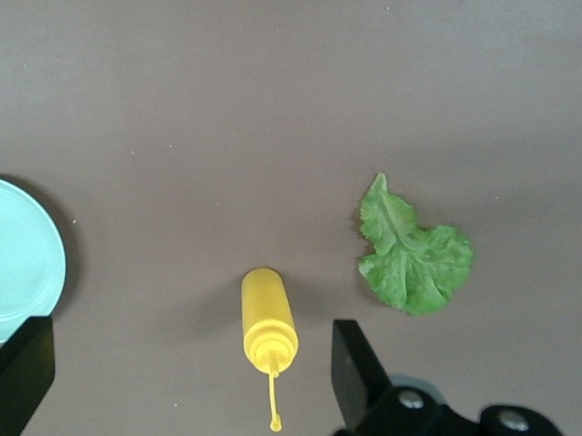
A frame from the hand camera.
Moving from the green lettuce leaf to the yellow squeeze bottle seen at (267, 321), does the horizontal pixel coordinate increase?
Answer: No.
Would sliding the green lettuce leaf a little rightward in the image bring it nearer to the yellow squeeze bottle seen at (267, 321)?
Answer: No.
